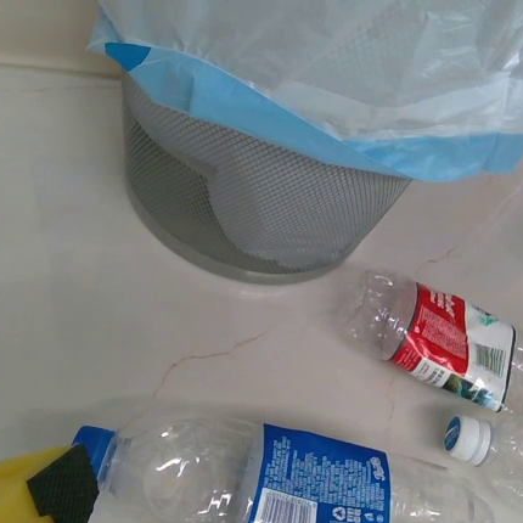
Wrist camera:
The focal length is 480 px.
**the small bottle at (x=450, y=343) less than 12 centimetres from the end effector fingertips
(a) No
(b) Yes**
(a) No

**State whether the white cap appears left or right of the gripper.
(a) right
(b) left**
(a) right

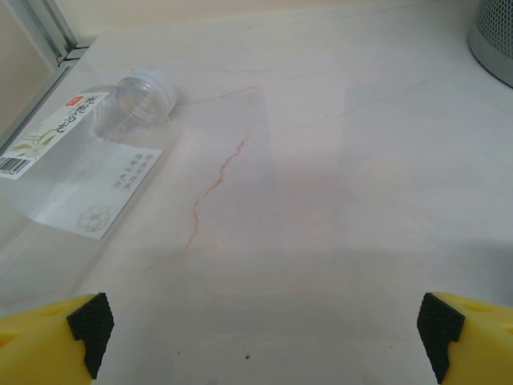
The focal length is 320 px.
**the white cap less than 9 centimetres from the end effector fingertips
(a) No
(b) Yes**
(a) No

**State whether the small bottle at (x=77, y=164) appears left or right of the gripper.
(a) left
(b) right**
(a) left

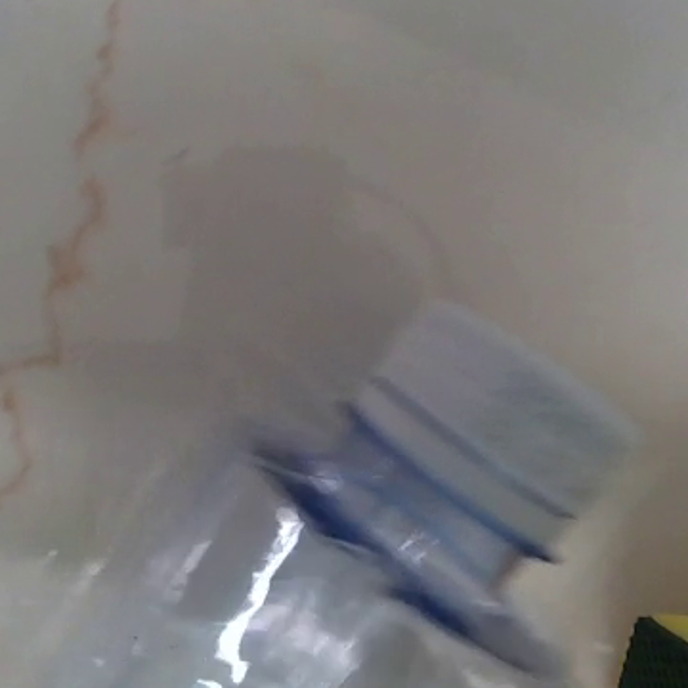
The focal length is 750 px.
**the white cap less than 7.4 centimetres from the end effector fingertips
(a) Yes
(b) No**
(a) Yes

